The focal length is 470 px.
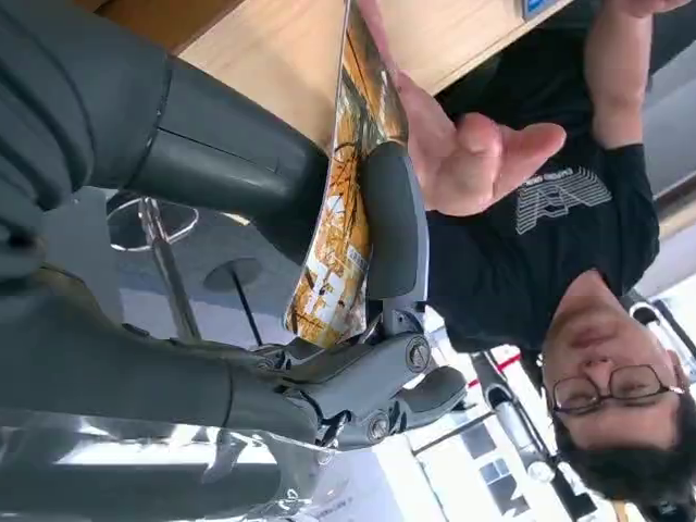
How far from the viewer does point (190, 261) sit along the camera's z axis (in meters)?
2.136

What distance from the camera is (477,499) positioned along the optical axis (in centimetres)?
531.1

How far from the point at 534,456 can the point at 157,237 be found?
1.562 m

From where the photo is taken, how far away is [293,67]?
1.494 feet

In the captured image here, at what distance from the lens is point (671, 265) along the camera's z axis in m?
2.268

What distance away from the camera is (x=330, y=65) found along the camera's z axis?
477 mm

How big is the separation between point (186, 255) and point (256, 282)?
1.876ft

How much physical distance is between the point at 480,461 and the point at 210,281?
14.346ft

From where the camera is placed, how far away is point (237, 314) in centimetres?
285.4

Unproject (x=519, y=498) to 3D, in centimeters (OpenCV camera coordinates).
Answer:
(189.6, 263.3, 506.9)

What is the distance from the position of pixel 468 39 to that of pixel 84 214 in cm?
122.9

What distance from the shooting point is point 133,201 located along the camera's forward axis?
5.315 ft

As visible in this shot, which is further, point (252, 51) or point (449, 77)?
point (449, 77)

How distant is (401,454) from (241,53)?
5999mm

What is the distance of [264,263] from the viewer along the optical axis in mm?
2450

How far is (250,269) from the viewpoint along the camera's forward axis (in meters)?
2.427

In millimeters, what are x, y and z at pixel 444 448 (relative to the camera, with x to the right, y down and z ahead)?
(1181, 2300, 5681)

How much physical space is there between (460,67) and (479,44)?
34 mm

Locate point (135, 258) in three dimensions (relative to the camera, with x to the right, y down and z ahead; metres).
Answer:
(-0.883, -0.011, 1.997)
